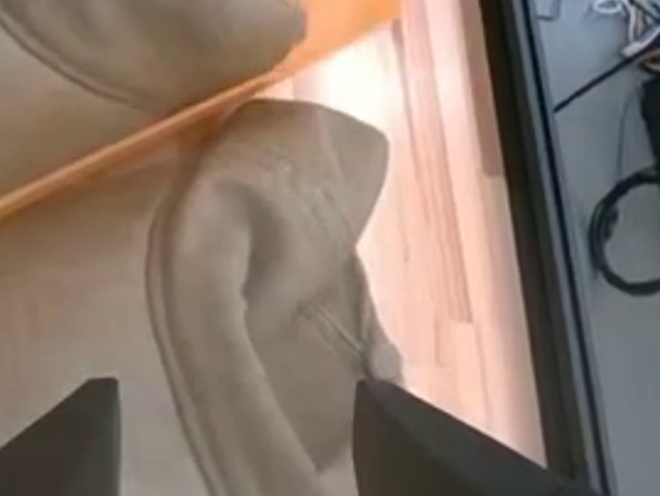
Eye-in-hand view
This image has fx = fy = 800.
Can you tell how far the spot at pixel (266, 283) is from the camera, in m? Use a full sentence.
From the lens, the spot at pixel (266, 283) is about 0.243 m away.
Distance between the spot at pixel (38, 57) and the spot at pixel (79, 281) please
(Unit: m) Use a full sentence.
As the crow flies, the spot at pixel (38, 57) to the spot at pixel (79, 281) is 0.062 m.
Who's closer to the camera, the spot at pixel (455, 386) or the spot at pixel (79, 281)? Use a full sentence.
Between the spot at pixel (455, 386) and the spot at pixel (79, 281), the one closer to the camera is the spot at pixel (79, 281).
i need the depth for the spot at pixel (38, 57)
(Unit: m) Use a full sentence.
Along the camera's viewing axis, the spot at pixel (38, 57) is 0.185 m out.
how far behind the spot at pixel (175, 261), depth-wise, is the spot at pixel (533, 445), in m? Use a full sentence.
Measured from the camera, the spot at pixel (533, 445) sits behind the spot at pixel (175, 261) by 0.161 m.
